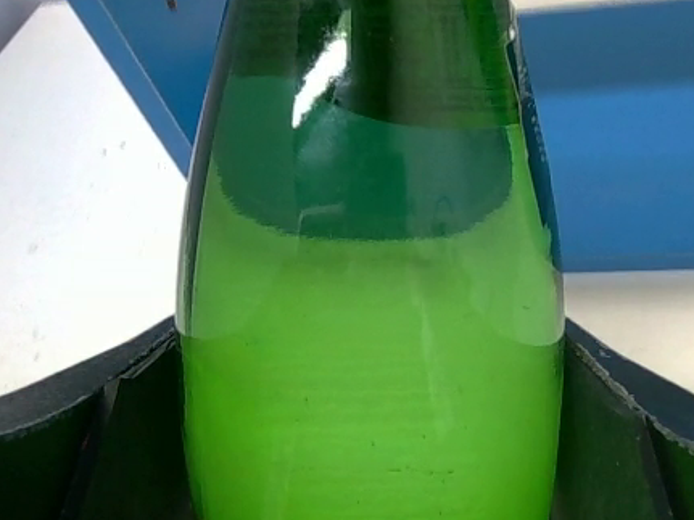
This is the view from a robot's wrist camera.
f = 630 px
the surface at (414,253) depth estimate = 8 cm
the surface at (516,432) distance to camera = 9 cm
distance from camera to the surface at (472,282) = 8 cm
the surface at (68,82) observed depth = 51 cm
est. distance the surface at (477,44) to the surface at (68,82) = 50 cm
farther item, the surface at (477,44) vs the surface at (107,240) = the surface at (107,240)
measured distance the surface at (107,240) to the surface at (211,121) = 32 cm
